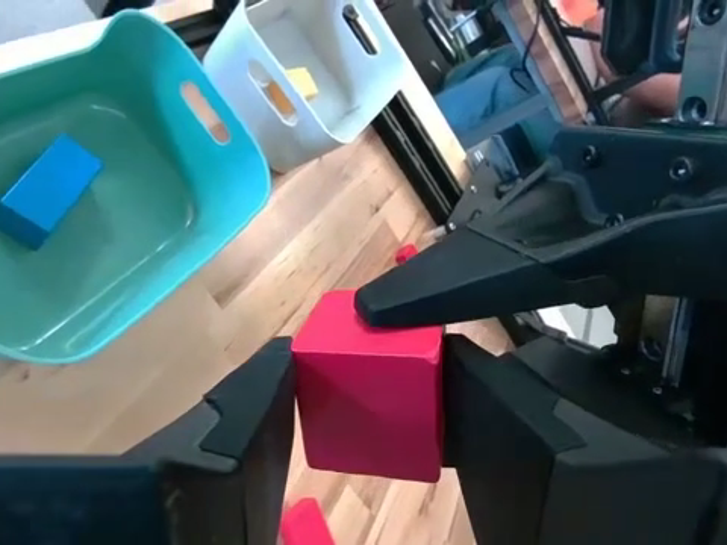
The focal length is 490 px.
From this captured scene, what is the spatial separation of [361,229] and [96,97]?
274mm

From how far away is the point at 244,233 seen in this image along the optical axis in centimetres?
39.9

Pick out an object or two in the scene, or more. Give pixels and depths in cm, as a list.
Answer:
- red cube (367, 385): 9.4 cm
- blue block (50, 188): 26.2 cm
- teal bin (35, 227): 25.4 cm
- white bin (308, 76): 46.5 cm

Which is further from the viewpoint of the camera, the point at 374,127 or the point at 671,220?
the point at 374,127

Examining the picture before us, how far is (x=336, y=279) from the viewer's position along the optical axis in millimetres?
466

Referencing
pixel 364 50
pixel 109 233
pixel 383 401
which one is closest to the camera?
pixel 383 401

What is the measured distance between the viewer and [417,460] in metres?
0.097

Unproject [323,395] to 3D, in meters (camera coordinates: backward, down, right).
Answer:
(-0.096, 0.024, -0.008)

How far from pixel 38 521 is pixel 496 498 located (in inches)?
2.49

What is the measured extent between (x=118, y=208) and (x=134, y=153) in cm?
4.5

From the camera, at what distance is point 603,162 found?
0.436ft

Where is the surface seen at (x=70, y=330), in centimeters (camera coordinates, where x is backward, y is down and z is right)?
(-27.6, 3.5, -17.4)

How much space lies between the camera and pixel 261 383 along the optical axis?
0.079m

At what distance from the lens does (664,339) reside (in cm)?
13.9

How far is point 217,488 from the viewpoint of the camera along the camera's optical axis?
0.048 meters

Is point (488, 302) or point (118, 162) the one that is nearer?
point (488, 302)

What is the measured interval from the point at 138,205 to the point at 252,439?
31.2 cm

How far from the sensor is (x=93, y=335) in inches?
10.97
